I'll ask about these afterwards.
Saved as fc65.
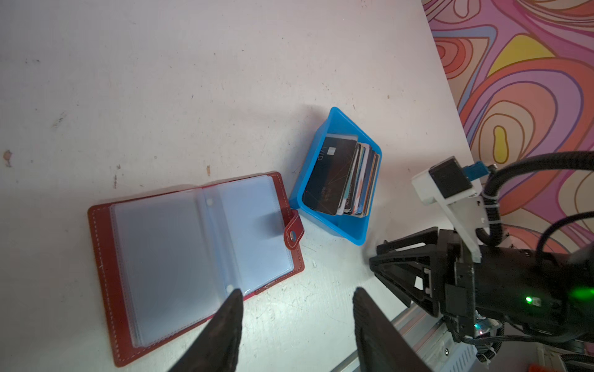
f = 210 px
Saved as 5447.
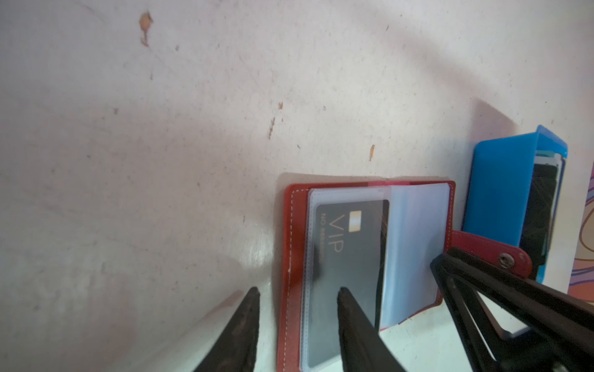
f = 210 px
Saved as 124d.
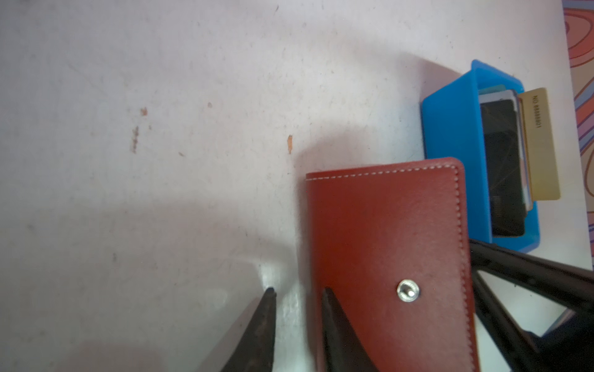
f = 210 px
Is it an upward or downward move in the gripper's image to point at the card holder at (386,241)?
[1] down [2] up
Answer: [2] up
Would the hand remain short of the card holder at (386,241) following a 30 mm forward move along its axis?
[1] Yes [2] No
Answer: [2] No
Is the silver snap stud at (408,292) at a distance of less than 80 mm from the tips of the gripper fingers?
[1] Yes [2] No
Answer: [1] Yes
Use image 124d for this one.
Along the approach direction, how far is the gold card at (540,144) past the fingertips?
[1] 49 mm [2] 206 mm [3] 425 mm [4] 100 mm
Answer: [4] 100 mm
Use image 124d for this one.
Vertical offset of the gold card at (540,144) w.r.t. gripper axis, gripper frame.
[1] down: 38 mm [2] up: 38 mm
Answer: [2] up: 38 mm
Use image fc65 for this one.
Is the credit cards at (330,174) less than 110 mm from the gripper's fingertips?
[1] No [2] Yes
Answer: [1] No
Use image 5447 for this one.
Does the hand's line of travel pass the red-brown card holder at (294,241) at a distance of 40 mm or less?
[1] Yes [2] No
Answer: [1] Yes
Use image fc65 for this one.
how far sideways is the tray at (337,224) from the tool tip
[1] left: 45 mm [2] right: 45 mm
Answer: [2] right: 45 mm
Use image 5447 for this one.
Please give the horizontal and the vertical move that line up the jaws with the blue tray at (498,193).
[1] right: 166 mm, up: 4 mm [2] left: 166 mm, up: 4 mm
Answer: [1] right: 166 mm, up: 4 mm
